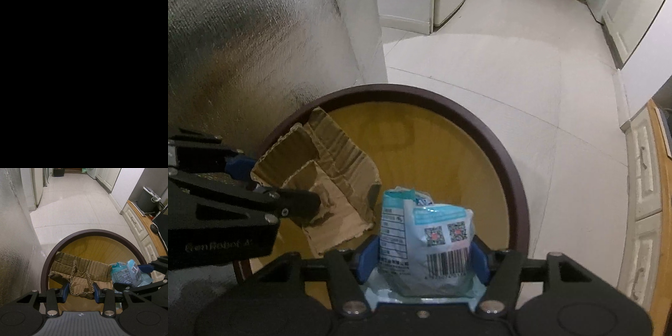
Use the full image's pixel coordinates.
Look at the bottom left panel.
(1) If I'm looking through this camera, how far away is the dark container seen at (147, 201), in millimeters?
Solution: Roughly 788 mm.
(2) If I'm looking through this camera, how far away is the point at (42, 206), in millimeters?
Solution: Roughly 1001 mm.
(3) If I'm looking through this camera, how far away is the crumpled light-blue plastic packet seen at (125, 273), in millimeters?
Solution: Roughly 168 mm.
